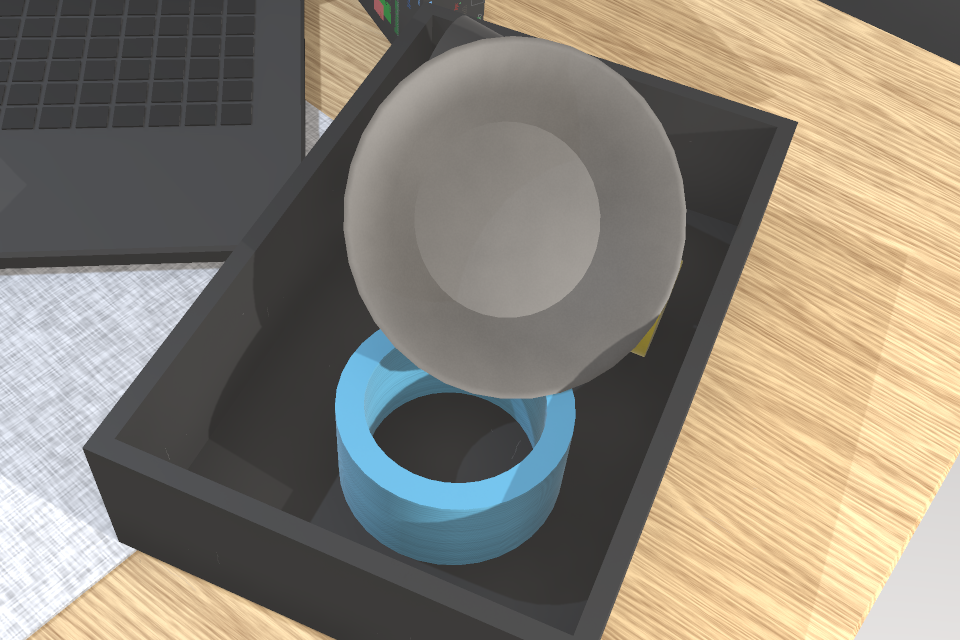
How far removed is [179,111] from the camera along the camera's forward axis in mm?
635

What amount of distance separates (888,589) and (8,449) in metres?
1.136

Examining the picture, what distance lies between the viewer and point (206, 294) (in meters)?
0.480

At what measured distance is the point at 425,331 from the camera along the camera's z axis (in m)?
0.477

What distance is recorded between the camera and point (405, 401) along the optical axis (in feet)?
1.768

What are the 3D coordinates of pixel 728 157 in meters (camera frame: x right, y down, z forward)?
(0.126, -0.082, 0.590)

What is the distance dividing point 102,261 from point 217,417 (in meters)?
0.114

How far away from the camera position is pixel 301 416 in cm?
53.1

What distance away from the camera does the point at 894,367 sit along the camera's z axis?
0.576 metres

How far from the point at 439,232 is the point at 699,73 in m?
0.286

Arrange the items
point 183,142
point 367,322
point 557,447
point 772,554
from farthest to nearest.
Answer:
point 183,142
point 367,322
point 772,554
point 557,447

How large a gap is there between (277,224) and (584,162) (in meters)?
0.136

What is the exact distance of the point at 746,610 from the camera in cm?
49.2

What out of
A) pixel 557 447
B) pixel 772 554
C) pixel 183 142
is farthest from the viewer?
pixel 183 142

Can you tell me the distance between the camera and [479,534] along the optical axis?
0.472 meters

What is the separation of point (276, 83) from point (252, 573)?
1.005 feet

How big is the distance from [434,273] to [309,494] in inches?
4.39

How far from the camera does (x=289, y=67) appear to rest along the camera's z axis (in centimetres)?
66.4

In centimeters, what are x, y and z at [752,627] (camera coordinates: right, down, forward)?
(11.4, 12.8, 48.7)

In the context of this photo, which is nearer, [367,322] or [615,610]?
[615,610]

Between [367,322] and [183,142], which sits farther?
[183,142]

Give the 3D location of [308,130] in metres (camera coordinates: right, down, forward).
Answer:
(-0.095, -0.105, 0.650)
